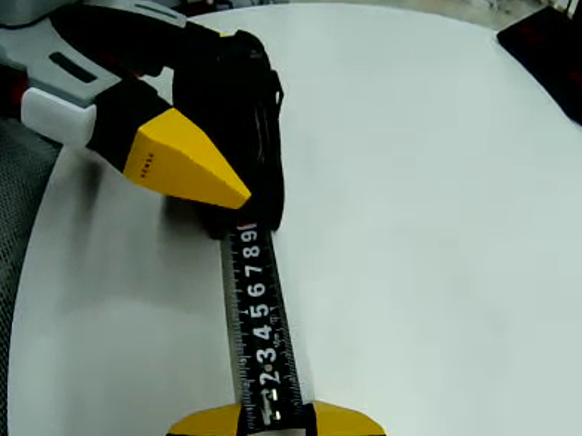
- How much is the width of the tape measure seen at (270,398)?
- 22 mm.
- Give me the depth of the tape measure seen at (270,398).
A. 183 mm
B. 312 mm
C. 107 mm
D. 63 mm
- C
